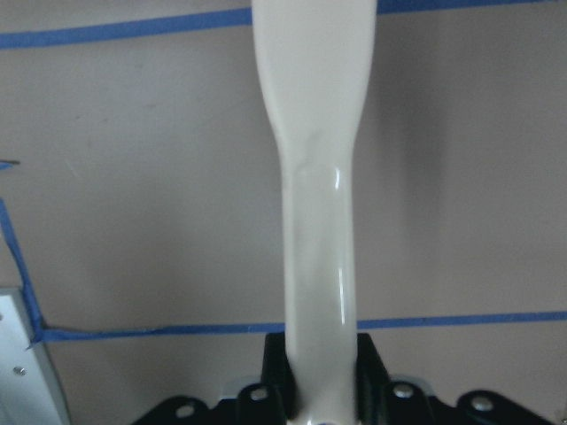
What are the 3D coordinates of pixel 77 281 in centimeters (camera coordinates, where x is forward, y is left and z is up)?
(34.3, 17.4, -5.6)

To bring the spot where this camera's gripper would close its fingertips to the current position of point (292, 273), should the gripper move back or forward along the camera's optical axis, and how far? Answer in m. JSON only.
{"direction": "back", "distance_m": 0.022}

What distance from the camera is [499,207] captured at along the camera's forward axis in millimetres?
310

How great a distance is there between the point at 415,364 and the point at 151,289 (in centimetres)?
23.9

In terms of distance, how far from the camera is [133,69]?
28.2 centimetres

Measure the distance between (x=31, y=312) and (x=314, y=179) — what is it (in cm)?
32.9

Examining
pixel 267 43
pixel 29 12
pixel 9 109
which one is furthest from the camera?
pixel 9 109

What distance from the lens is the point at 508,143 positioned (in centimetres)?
29.4

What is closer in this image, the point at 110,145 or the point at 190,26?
the point at 190,26

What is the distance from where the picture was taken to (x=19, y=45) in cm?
27.8

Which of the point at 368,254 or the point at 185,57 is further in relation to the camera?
the point at 368,254

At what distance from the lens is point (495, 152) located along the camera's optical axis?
0.296m

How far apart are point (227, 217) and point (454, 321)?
0.688 feet

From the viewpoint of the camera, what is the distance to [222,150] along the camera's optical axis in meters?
0.300

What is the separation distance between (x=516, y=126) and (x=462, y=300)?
0.472 feet

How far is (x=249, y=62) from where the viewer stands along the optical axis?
27.9cm

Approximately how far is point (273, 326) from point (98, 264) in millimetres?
154

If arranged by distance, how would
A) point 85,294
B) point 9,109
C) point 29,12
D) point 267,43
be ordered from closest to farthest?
point 267,43
point 29,12
point 9,109
point 85,294

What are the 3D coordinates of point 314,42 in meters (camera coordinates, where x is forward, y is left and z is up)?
(0.131, -0.009, 0.055)

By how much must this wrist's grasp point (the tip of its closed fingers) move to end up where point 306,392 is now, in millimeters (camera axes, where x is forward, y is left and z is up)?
(-23, 5, -2)

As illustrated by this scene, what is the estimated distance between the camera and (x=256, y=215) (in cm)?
31.7

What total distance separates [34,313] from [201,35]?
272 millimetres

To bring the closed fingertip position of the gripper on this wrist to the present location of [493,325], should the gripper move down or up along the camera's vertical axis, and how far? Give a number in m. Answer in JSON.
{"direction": "down", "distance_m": 0.037}

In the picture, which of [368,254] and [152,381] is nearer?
[368,254]

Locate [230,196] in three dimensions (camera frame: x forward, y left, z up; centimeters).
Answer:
(31.3, 4.2, 1.4)

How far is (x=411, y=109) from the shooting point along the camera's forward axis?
0.287 meters

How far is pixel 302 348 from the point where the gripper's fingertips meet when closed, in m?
0.028
